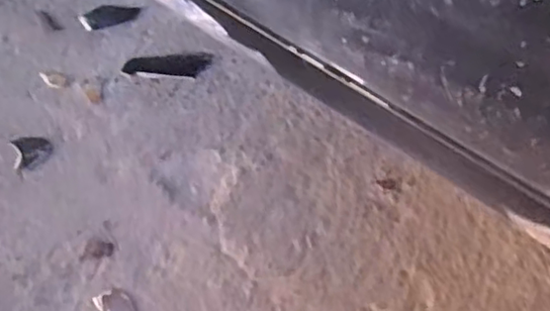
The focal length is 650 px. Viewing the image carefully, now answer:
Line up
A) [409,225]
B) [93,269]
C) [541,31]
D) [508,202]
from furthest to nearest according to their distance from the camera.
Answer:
[409,225], [93,269], [508,202], [541,31]

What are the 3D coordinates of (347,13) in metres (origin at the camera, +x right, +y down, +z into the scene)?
(0.041, -0.080, 0.368)

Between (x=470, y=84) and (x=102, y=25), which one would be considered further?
(x=102, y=25)

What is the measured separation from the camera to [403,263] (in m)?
0.686

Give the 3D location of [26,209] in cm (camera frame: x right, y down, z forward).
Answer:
(-26.8, 5.8, 69.1)

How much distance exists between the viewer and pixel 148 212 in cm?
70.1

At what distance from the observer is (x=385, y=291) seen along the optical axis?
0.661 m

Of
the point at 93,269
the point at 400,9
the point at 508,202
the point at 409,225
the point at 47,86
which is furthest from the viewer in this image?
the point at 47,86

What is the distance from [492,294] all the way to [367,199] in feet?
0.530

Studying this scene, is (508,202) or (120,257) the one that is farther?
(120,257)

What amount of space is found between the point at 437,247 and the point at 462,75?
0.397m

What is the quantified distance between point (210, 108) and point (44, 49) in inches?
10.03

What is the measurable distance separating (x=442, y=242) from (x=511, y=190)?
1.079ft

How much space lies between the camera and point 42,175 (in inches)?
28.42

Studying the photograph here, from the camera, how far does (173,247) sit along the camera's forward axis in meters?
0.675

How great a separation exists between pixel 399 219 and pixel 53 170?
15.36 inches

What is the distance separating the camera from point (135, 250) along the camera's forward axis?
0.672 metres

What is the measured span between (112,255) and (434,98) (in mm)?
414

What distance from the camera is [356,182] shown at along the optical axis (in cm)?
75.0

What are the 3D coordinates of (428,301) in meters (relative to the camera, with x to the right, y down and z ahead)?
(0.153, 0.146, 0.659)

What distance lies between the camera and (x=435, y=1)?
1.048 ft

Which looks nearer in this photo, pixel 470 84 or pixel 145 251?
pixel 470 84

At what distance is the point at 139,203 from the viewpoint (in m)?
0.707
